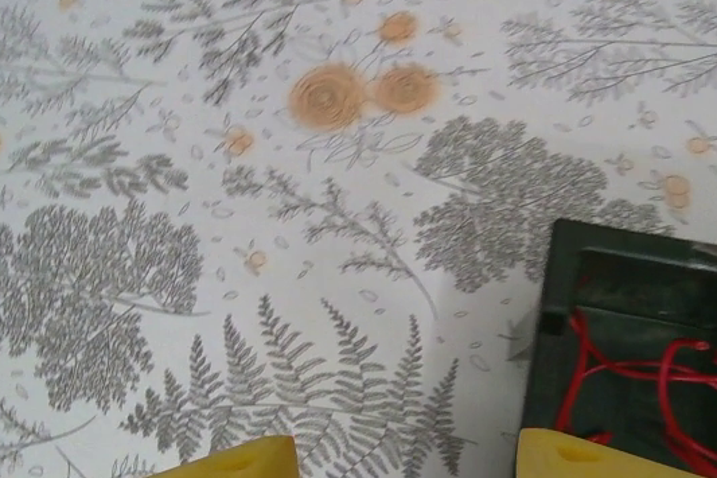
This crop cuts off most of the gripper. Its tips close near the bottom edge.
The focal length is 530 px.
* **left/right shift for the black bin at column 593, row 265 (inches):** 2.5 to the right
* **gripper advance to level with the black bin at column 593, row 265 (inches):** 3.5
